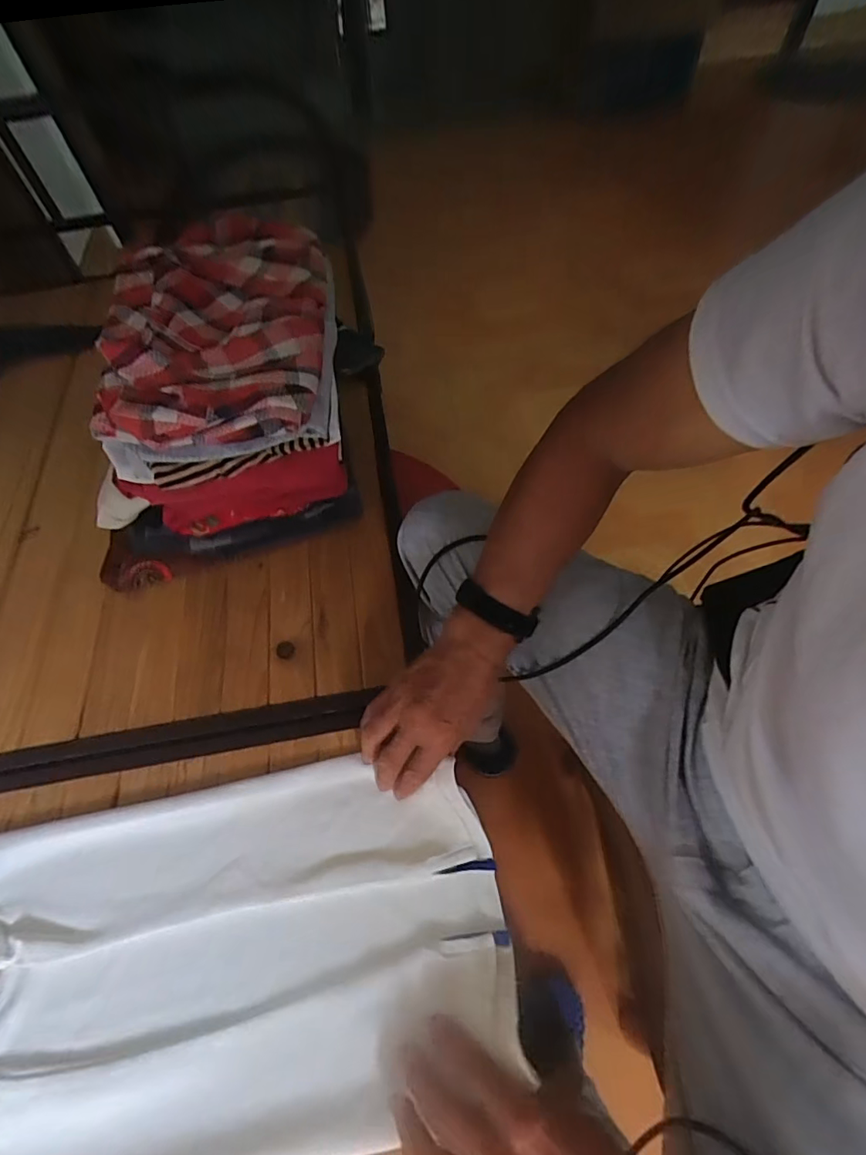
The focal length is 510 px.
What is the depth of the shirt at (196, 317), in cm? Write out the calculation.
Edge pixels: (100, 332), (326, 332)
Physical span ≈ 22.9 cm
Span in the image = 326 − 100 = 226 px
Depth = focal length × physical span / span in the image = 510 × 22.9 / 226 = 51.7 cm
